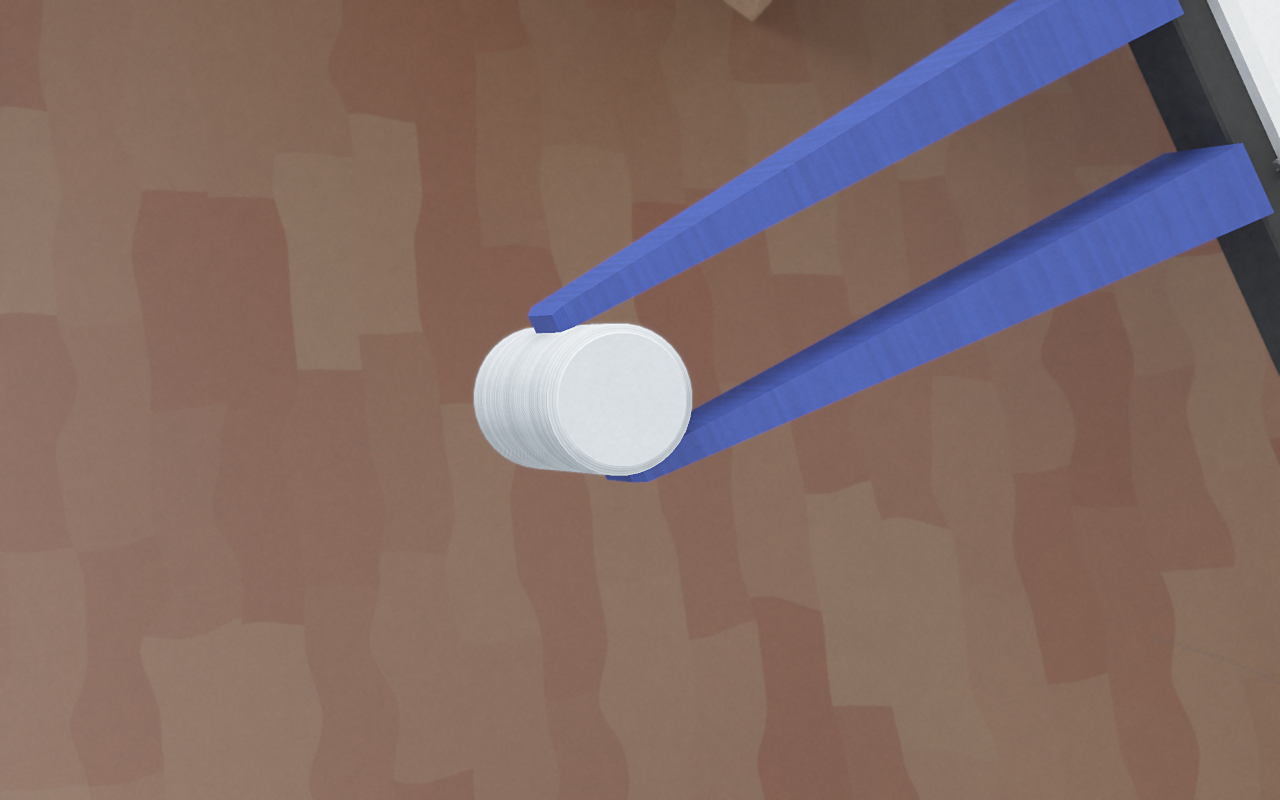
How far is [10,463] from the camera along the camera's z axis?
2.172ft

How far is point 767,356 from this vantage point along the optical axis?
69.6 cm

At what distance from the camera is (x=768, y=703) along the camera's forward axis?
0.66 metres

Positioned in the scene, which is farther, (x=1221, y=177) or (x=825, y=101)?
(x=825, y=101)

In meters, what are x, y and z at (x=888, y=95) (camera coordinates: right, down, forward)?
(0.034, -0.042, 0.506)

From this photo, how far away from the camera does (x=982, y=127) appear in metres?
0.73

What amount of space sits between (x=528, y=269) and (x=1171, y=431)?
126 millimetres

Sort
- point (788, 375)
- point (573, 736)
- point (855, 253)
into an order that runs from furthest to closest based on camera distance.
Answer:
point (855, 253), point (573, 736), point (788, 375)

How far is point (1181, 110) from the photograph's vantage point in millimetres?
523

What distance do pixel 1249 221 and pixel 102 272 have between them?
0.25m

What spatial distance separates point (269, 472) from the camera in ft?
2.20

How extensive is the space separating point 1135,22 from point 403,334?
216 millimetres

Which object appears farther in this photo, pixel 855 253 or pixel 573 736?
pixel 855 253

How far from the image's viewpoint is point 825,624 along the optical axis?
673 millimetres

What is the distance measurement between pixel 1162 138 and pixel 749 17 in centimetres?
8.5

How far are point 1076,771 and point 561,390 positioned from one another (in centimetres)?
22.4

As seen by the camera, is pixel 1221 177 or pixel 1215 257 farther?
pixel 1215 257

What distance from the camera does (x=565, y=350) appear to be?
0.48 meters

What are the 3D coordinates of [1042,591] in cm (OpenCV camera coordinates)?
(7.4, 3.5, 68.3)

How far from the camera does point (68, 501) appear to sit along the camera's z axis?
2.167 ft

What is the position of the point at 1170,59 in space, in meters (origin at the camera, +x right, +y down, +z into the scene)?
(0.074, -0.048, 0.518)

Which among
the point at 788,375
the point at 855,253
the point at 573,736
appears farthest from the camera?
the point at 855,253

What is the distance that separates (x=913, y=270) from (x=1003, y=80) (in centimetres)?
20.9
